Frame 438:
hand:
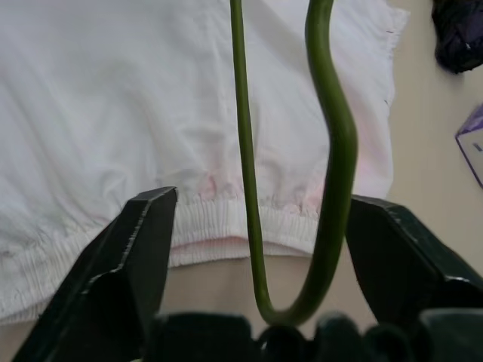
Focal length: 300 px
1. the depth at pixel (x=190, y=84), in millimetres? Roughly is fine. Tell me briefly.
The distance from the camera to pixel (x=190, y=84) is 219 mm.
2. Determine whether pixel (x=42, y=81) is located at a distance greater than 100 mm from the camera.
yes
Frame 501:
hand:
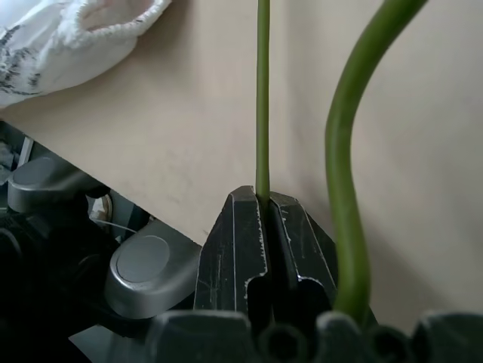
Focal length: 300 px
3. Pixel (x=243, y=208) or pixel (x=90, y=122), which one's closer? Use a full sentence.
Checking pixel (x=90, y=122) against pixel (x=243, y=208), the one with less depth is pixel (x=243, y=208).
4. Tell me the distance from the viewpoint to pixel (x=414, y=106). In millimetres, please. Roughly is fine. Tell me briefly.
The depth at pixel (x=414, y=106) is 96 mm.
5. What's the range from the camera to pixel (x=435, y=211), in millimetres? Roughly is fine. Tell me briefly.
The depth at pixel (x=435, y=211) is 92 mm.
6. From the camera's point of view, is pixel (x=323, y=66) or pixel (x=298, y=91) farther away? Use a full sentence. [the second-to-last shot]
When pixel (x=298, y=91) and pixel (x=323, y=66) are compared by camera distance, the farther is pixel (x=298, y=91).
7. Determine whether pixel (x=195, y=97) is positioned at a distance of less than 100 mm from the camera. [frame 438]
no
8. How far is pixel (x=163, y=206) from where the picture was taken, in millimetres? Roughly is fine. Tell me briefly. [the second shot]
Along the camera's viewing axis, pixel (x=163, y=206) is 142 mm out.
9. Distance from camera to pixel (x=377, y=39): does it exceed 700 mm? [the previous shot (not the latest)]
no
